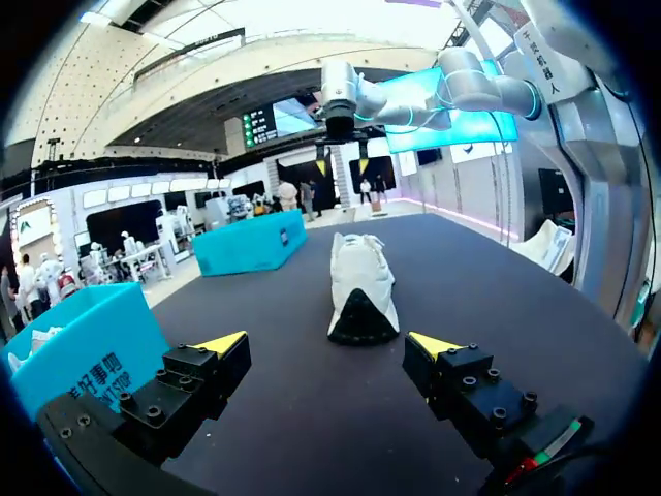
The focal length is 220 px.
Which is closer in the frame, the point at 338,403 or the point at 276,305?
the point at 338,403

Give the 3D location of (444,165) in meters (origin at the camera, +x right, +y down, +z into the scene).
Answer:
(2.755, -2.076, 4.364)

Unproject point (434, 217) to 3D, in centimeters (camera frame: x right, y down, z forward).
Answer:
(51.2, -17.4, 96.2)

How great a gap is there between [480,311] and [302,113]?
22.660ft

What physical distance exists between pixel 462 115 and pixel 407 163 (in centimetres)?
548.7

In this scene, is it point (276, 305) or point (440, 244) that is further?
point (440, 244)

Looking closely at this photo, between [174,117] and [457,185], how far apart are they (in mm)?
8324

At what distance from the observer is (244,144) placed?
246.16 inches

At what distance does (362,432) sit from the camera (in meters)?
0.137

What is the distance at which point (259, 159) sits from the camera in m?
6.471

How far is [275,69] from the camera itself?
446.5 cm

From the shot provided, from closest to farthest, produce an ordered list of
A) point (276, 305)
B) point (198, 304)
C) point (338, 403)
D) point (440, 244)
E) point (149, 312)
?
1. point (338, 403)
2. point (149, 312)
3. point (276, 305)
4. point (198, 304)
5. point (440, 244)

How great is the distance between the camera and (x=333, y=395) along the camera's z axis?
184 millimetres

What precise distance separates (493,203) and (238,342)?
4.282m

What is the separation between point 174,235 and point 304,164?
453.0cm

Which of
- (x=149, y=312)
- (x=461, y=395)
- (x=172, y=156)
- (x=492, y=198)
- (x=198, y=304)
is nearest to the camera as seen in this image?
(x=461, y=395)

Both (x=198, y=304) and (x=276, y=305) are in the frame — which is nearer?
(x=276, y=305)

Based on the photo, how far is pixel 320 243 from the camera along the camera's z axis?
2.712 ft

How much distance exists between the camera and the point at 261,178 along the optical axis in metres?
6.580

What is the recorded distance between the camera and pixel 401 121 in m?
0.649

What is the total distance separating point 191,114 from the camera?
4972mm

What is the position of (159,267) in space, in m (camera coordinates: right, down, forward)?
(-3.888, 0.316, 3.929)

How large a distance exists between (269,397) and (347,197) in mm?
6948
